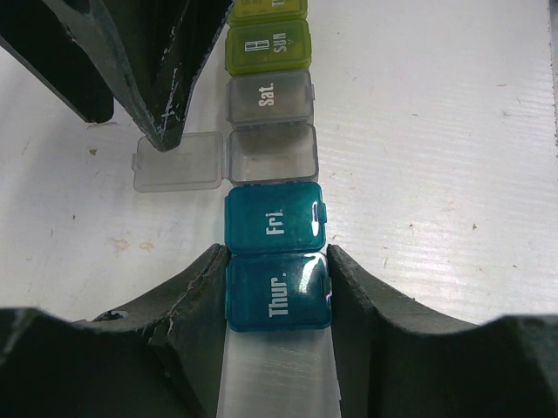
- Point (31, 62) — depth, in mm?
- 115 mm
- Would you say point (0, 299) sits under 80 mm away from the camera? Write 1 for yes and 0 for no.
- 0
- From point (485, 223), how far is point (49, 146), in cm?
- 22.0 cm
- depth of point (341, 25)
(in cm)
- 19.7 cm
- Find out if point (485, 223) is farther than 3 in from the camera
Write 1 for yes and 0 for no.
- 1
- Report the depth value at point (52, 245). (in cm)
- 16.0 cm
